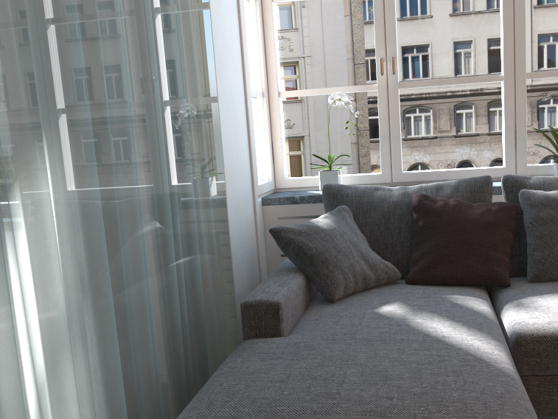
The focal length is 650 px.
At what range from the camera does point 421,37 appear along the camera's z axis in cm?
5748

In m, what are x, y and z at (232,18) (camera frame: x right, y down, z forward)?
(-0.22, -0.91, 3.20)

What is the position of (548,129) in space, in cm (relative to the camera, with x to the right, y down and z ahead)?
(2220, -659, 5284)

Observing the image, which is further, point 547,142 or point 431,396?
point 547,142

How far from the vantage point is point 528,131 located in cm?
5377

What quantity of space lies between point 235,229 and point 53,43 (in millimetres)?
1539

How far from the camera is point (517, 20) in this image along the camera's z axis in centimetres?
347

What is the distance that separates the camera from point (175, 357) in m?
2.29

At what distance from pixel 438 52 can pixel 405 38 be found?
10.8 ft

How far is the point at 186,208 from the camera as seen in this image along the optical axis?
8.08 feet

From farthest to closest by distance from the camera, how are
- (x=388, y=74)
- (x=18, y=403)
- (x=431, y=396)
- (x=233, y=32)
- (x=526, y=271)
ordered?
1. (x=388, y=74)
2. (x=233, y=32)
3. (x=526, y=271)
4. (x=431, y=396)
5. (x=18, y=403)

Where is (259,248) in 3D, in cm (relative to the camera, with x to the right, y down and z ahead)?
(-10, 21, 344)

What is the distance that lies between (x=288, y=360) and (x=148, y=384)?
0.45m

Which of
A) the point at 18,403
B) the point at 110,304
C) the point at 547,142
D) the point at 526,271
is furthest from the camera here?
the point at 547,142

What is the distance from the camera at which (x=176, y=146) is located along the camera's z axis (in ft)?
7.89

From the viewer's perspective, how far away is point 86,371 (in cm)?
171

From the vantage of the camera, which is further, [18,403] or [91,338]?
[91,338]

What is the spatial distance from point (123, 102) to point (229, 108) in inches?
43.4

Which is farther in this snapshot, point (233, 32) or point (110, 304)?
point (233, 32)

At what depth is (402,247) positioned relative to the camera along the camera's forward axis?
9.89ft

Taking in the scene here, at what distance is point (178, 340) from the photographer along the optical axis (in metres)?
2.32

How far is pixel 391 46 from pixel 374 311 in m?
1.75

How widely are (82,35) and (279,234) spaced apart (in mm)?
1278
